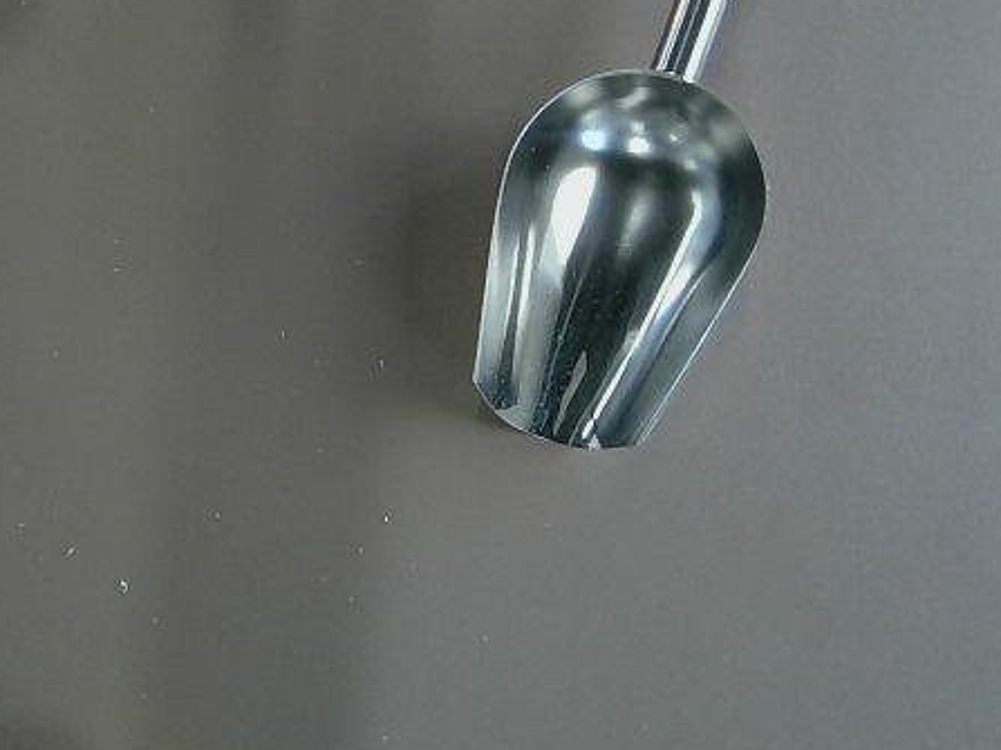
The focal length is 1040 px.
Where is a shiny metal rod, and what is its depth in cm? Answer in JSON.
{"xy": [702, 1], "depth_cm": 38.7}
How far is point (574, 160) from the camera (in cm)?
40.6
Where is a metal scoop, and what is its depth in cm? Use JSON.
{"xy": [632, 191], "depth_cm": 40.7}
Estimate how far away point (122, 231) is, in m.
0.448
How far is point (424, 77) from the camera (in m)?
0.442
